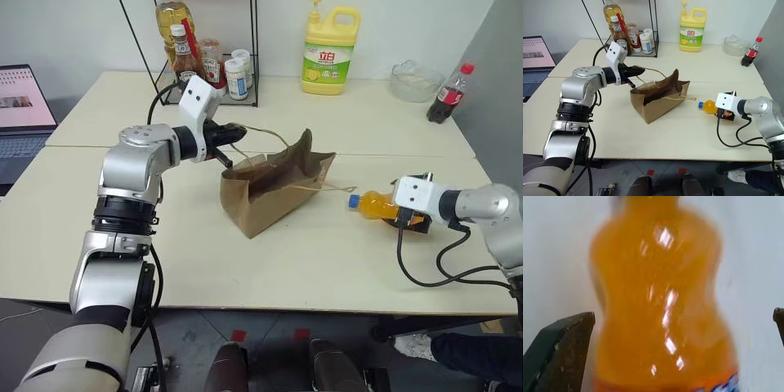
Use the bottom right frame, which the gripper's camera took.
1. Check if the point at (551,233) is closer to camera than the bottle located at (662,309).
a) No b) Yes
a
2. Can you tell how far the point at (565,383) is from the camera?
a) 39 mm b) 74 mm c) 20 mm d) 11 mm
b
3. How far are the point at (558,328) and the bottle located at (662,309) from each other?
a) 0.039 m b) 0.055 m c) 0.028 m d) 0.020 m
a
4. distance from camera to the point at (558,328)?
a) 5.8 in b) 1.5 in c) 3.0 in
c
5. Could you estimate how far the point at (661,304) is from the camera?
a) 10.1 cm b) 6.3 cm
a
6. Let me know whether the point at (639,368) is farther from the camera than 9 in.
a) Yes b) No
b
